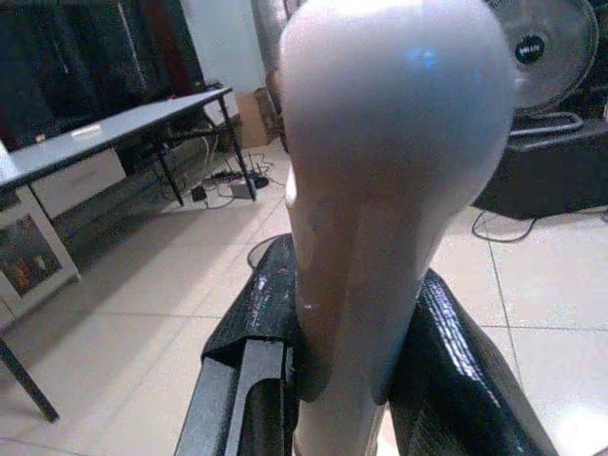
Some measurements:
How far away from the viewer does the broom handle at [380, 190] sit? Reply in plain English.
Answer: The broom handle at [380, 190] appears at a camera distance of 57 millimeters.
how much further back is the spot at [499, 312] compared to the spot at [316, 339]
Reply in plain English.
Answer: The extra depth of the spot at [499, 312] over the spot at [316, 339] is 1007 millimeters.
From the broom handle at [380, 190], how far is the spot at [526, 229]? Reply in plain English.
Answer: The broom handle at [380, 190] and the spot at [526, 229] sit about 1533 millimeters from each other.
